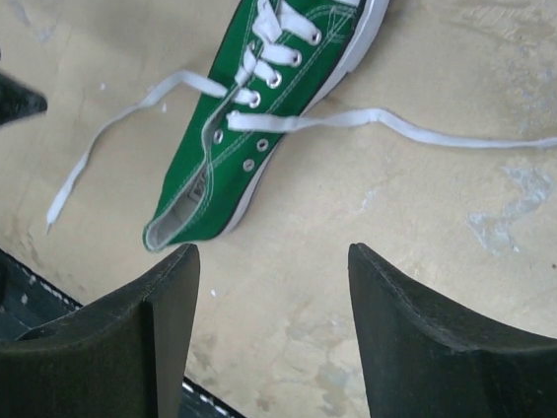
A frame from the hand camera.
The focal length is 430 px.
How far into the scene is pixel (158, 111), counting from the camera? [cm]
36.6 centimetres
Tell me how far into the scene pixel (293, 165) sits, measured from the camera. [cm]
32.5 centimetres
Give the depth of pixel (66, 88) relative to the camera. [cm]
40.4 centimetres
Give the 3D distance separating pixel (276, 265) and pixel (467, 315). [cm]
26.5 centimetres
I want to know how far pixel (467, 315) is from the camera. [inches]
3.4 inches
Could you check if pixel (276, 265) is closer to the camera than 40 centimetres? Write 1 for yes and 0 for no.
1
